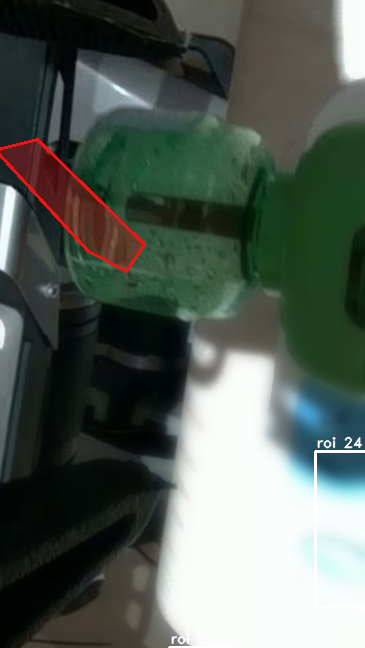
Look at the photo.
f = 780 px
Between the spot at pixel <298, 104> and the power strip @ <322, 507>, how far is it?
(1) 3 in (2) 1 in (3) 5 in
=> (3) 5 in
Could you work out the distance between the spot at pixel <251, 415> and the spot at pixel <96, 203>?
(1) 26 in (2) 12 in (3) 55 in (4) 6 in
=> (4) 6 in
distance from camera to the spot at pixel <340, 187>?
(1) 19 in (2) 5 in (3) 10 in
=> (2) 5 in
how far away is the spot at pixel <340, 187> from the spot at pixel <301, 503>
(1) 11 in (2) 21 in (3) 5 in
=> (3) 5 in
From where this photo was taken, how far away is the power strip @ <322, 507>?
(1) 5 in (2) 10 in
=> (2) 10 in
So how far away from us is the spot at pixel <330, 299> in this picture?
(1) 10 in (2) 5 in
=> (2) 5 in
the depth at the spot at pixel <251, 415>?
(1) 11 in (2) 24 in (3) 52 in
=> (1) 11 in
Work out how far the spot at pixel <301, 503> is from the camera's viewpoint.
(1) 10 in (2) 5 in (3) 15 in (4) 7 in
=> (1) 10 in
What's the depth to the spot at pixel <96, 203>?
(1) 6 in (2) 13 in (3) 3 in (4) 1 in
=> (1) 6 in
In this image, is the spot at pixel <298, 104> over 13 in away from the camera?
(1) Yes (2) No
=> (2) No
